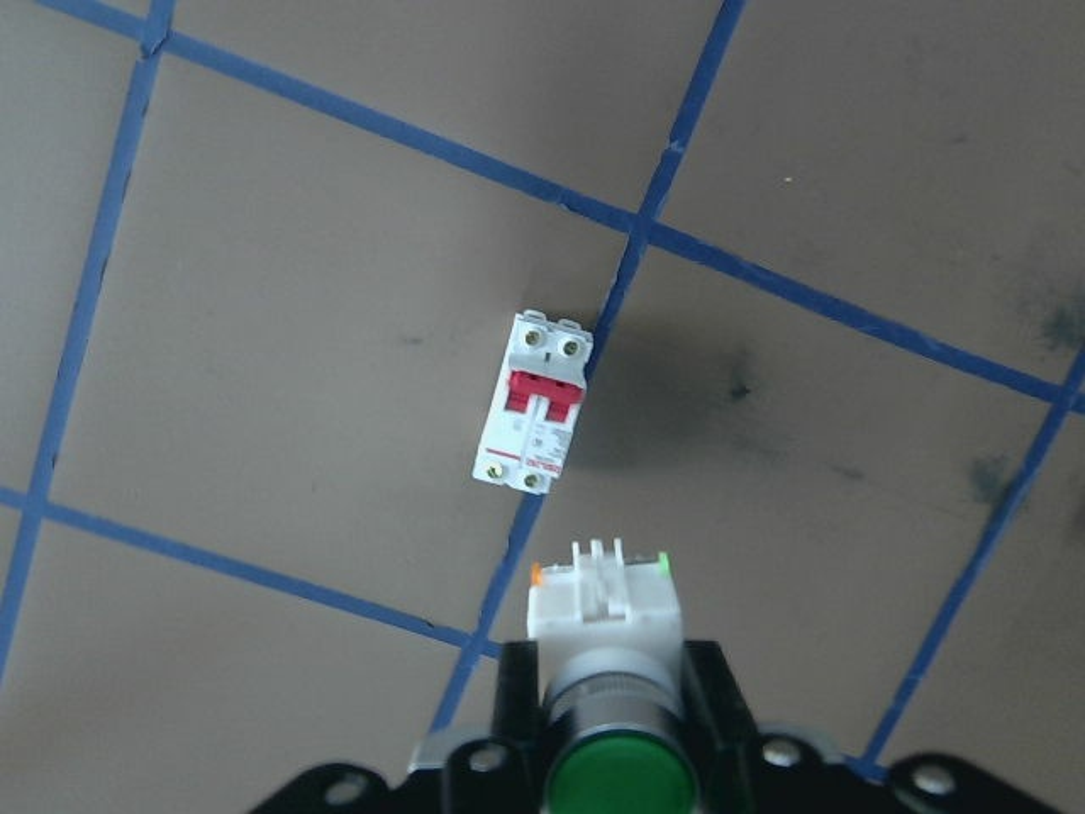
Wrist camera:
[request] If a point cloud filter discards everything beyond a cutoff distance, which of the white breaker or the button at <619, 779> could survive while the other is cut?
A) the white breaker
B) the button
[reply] B)
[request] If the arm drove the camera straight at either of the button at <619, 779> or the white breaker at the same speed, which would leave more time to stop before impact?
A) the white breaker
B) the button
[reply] A)
